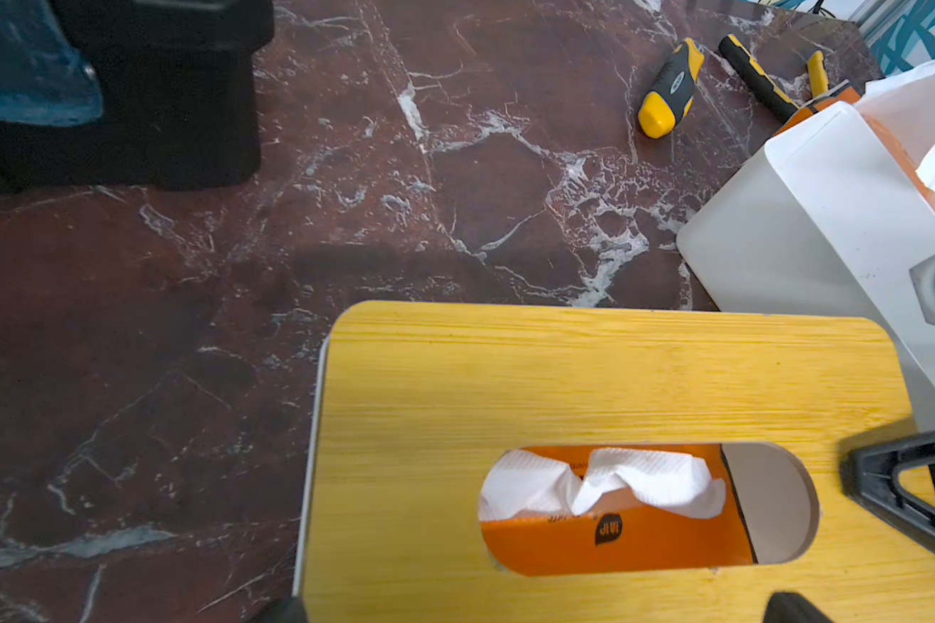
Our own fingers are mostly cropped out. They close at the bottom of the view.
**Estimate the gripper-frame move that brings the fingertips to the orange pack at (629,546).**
right by 3.4 cm, down by 5.2 cm, forward by 6.1 cm

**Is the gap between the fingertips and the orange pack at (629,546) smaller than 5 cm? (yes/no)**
no

